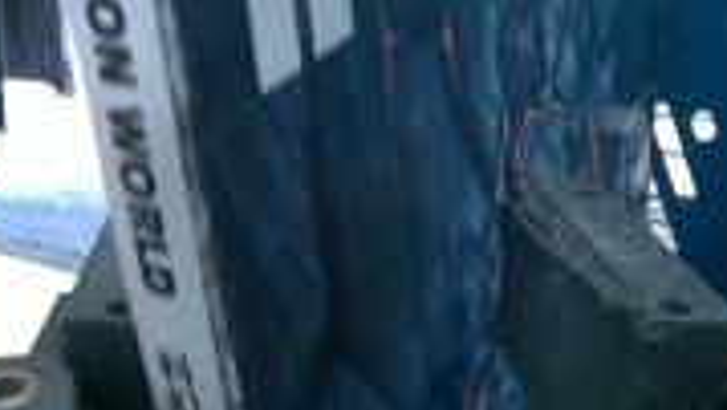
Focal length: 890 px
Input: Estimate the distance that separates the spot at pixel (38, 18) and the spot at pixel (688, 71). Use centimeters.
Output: 181.2 cm.
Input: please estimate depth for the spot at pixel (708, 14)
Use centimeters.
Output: 22.3 cm.
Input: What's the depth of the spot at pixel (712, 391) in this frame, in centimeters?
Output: 7.6 cm.
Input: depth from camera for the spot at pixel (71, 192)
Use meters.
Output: 1.634 m.
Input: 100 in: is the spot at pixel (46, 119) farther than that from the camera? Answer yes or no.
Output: No.
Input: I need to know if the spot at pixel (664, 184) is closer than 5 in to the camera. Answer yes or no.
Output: No.
